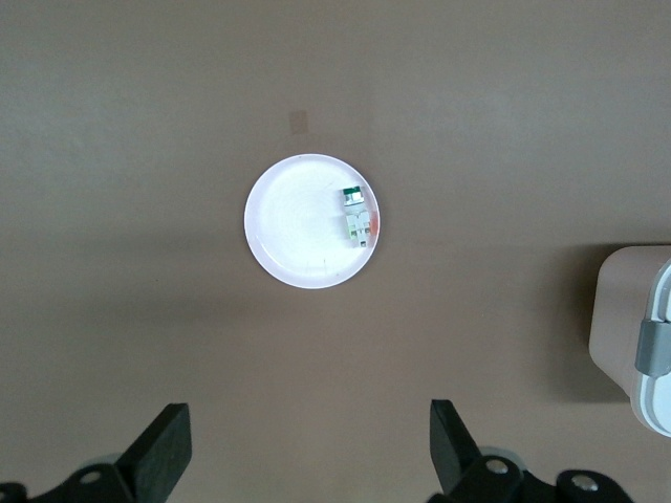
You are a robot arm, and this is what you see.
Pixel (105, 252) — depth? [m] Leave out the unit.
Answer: 0.573
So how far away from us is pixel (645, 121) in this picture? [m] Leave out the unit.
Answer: 0.555
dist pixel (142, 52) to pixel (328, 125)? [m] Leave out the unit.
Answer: 0.258
